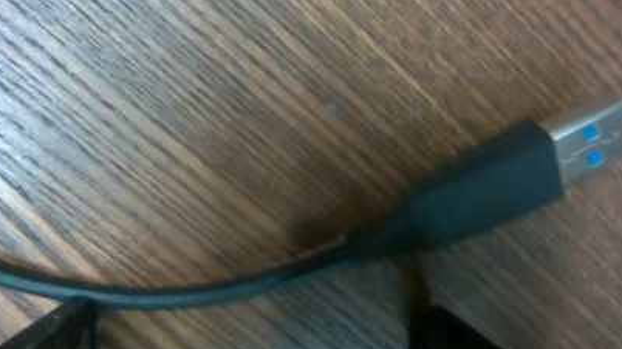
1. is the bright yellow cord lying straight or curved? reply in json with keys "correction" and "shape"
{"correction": "the cord isn't yellow, it's black", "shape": "gently curved"}
2. Give me the range from the camera to the point at column 594, row 156. Give it in centimeters.
9.7
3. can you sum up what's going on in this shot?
a black usb cable is lying on a brown wood-grain surface, with its metal connector pointing off to the right and blue showing through two small holes in it. dark blurry shapes, probably the gripper's fingertips, poke in along the bottom edge. nothing else is on the surface in view.
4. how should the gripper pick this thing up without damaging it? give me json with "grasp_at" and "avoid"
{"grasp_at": "the thick plastic housing behind the metal end", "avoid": "pulling on the thin cord or squeezing the metal connector"}
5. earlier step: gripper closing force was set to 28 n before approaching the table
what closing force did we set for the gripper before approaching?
28 n
6. Camera-to-spot at pixel column 102, row 161 range (centimeters)?
9.0
